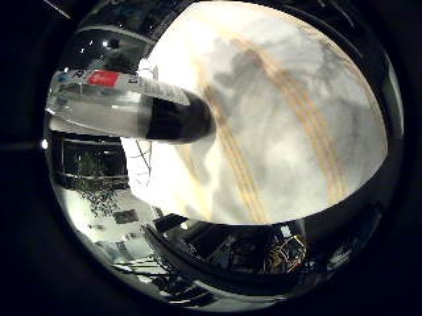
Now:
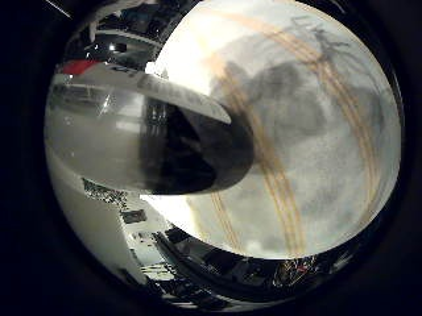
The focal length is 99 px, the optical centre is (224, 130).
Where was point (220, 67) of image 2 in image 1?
[202, 67]
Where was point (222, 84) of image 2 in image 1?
[201, 80]
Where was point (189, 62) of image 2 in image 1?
[179, 62]
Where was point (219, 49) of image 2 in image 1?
[202, 53]
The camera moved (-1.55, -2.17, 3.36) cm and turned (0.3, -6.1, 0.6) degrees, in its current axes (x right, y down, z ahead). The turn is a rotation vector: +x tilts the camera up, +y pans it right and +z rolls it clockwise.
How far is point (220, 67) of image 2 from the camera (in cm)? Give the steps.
In image 1: (202, 67)
Lens distortion: too large to triangulate
Depth: about 9.8 cm
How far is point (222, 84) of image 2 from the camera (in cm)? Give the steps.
In image 1: (201, 80)
Lens distortion: small
Without the rotation = (201, 80) rotated by (-0.3, 6.1, -0.6) degrees = (211, 82)
Shift in x = 211 - 222 = -11 px
Pixels from centre = 211 - 224 = -13 px
Depth = (focal length * move right - pixels from centre * move ahead) / shift = (99 * (-1.55) - (-13) * 3.36) / (-11) = (-153.45 - (-43.68)) / (-11) = -109.77 / (-11) = 10.0 cm
